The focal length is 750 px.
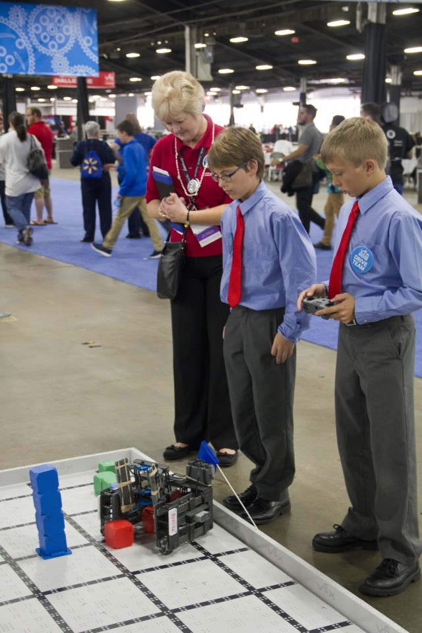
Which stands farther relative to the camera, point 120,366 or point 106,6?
point 106,6

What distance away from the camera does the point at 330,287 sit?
230 cm

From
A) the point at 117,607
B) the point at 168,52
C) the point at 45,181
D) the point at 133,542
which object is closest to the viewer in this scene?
the point at 117,607

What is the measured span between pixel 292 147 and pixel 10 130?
15137mm

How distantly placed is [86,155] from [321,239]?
326 centimetres

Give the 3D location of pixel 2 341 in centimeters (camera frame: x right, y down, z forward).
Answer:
(-145, 18, 522)

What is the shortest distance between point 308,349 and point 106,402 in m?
1.61

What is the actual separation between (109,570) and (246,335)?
90cm

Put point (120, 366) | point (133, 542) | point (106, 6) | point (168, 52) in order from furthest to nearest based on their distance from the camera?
point (168, 52) > point (106, 6) > point (120, 366) > point (133, 542)

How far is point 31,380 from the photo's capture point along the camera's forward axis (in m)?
4.40

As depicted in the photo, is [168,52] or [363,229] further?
[168,52]

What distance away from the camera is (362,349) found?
87.3 inches

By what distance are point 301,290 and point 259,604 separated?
0.99 metres

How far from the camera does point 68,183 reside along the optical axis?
1969 centimetres

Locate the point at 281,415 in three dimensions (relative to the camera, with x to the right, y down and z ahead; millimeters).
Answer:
(249, 350, 2664)

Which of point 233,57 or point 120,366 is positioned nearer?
point 120,366

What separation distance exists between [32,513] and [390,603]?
4.29 ft

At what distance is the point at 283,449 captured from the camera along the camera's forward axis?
2.69 metres

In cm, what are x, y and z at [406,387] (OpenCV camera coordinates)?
(57, 21, 220)

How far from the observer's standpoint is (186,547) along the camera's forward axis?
252cm

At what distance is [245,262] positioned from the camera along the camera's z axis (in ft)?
8.64

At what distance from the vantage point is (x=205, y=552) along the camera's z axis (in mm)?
2486

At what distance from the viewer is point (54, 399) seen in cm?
409
